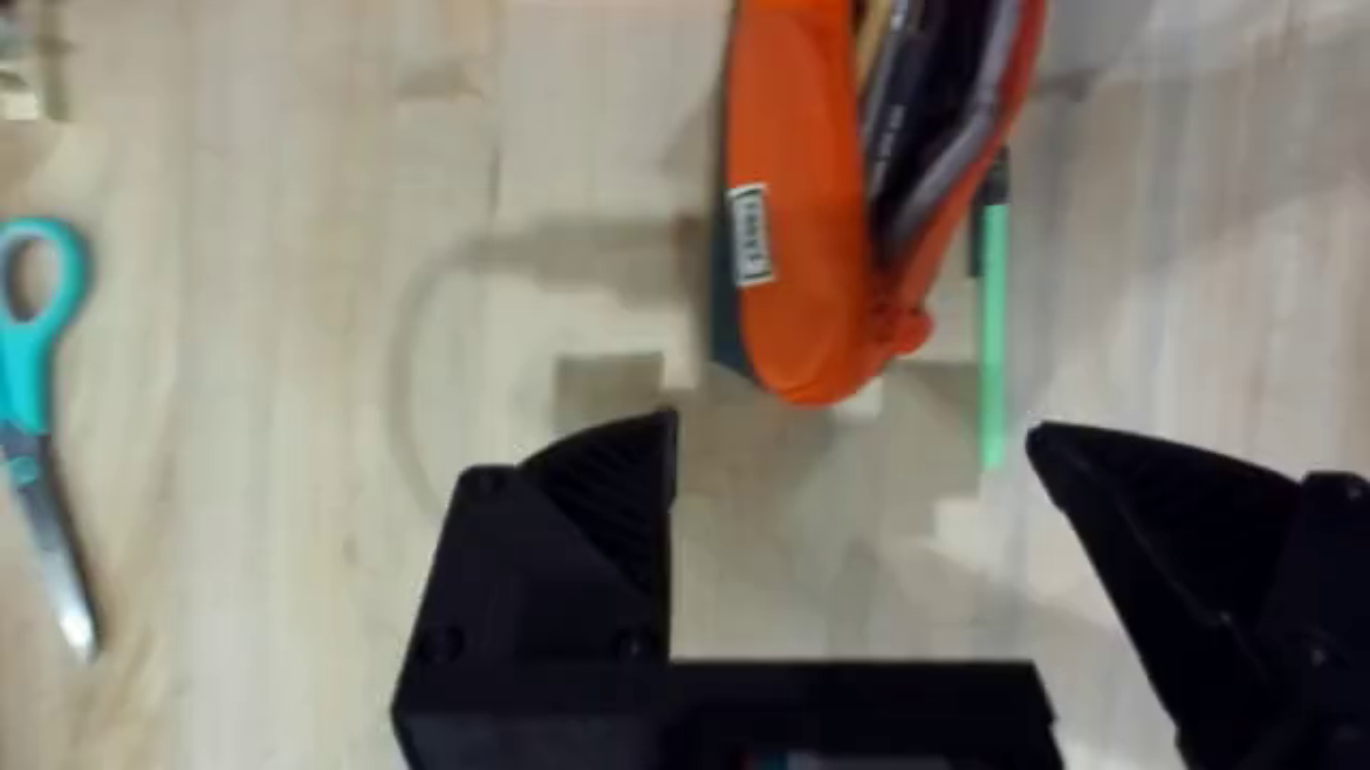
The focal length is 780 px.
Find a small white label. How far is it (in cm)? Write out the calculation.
Position in the image: (754, 270)
Endpoints: (745, 187), (755, 283)
Apparent size = √((755 - 745)² + (283 - 187)²) = 97 px
Actual size ≈ 3.7 cm
Distance from the camera = focal length × actual size / apparent size = 780 × 3.7 / 97 = 29.8 cm
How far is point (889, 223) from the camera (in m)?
0.276
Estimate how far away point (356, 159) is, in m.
0.341
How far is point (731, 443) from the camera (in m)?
0.347
